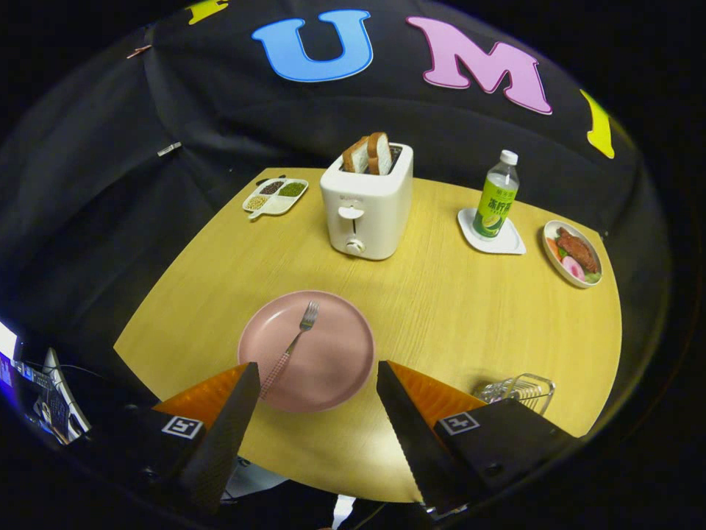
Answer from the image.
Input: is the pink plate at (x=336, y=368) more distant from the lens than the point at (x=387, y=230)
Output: No.
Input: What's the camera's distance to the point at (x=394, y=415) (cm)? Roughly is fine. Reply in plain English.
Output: From where the picture was taken, the point at (x=394, y=415) is about 10 centimeters away.
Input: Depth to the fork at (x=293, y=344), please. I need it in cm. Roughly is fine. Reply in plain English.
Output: The distance from the camera to the fork at (x=293, y=344) is 33 centimeters.
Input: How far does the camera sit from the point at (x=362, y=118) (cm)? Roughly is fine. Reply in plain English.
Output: The point at (x=362, y=118) sits 56 centimeters from the camera.
